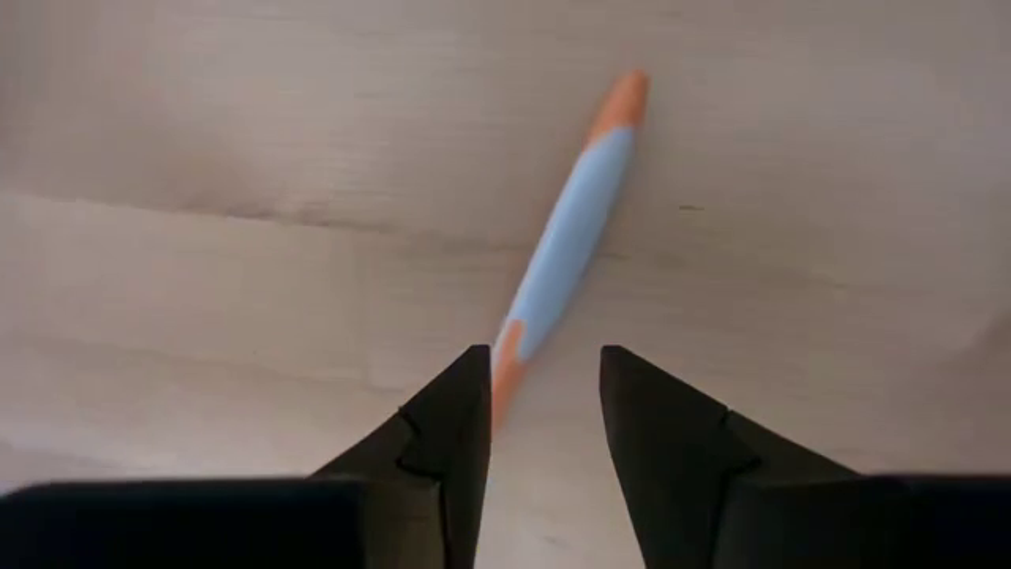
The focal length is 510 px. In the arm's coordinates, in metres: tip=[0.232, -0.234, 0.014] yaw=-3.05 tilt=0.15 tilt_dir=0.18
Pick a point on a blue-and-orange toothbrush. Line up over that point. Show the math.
Blue-and-orange toothbrush: at (571, 222)
Spot straight below the gripper: (558, 315)
Offset right in the picture ≈ 0.001 m
Offset up in the picture ≈ 0.025 m
Picture right, in the arm's axes = (cos(yaw), sin(yaw)) = (cos(-3.05), sin(-3.05)) = (-0.996, -0.091)
Picture up, in the arm's axes = (-sin(yaw), cos(yaw)) = (0.091, -0.996)
Move = offset right × picture right + offset up × picture up = 0.001 × (-0.996, -0.091) + 0.025 × (0.091, -0.996) = (0.001, -0.025) m
New position = tip + move = (0.232, -0.234) + (0.001, -0.025) = (0.233, -0.259) m
Distance to move = √(0.001² + (-0.025)²) = 0.025 m
Lined up already (within 0.02 m)? 0.025 ≥ 0.02, so no
